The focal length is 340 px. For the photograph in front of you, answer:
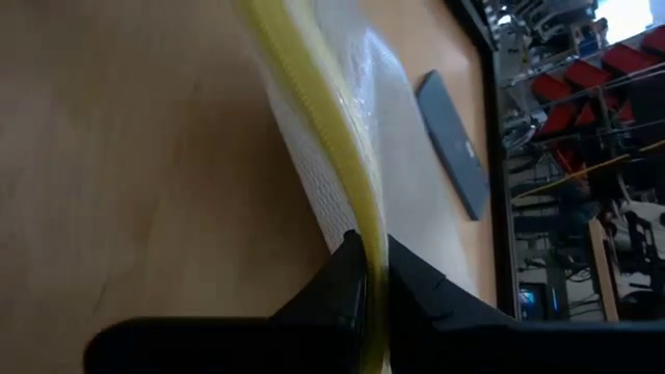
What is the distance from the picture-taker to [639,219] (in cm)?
204.0

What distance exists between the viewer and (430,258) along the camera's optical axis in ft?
0.93

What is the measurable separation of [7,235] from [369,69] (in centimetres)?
22.9

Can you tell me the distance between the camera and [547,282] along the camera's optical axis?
7.835 feet

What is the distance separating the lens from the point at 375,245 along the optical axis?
86 millimetres

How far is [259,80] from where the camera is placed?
188 mm

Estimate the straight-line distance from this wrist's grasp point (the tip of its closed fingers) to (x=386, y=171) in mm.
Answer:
152

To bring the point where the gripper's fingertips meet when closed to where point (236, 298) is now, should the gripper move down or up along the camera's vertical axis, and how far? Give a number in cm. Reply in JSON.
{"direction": "down", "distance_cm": 3.2}

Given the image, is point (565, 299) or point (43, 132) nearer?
point (43, 132)

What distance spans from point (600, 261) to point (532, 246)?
52.0cm

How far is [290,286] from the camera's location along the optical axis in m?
0.18

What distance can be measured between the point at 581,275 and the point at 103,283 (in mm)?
2872

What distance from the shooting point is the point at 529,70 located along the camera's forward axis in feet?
12.99

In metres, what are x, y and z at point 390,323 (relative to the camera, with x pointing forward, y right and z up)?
(0.081, 0.013, -0.032)

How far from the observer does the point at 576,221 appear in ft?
7.42

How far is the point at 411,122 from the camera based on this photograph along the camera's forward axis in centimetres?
29.8

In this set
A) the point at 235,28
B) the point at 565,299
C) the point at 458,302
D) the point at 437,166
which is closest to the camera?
the point at 458,302

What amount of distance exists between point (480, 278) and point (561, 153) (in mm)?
2598

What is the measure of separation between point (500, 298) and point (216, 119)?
38.1cm

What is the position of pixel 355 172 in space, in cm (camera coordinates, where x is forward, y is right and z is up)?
(8.6, 0.5, 0.4)

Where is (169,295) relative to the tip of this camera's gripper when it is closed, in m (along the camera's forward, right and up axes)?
(0.025, -0.077, -0.024)

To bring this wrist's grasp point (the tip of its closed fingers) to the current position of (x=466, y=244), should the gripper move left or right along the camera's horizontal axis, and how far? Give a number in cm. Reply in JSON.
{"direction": "right", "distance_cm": 12.8}

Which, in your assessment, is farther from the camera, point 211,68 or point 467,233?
point 467,233

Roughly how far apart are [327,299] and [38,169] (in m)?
0.11

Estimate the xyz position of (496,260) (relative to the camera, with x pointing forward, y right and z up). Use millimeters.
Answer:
(409, 196, -86)

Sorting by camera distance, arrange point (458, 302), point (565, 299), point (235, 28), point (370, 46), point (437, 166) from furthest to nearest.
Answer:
point (565, 299), point (437, 166), point (370, 46), point (235, 28), point (458, 302)
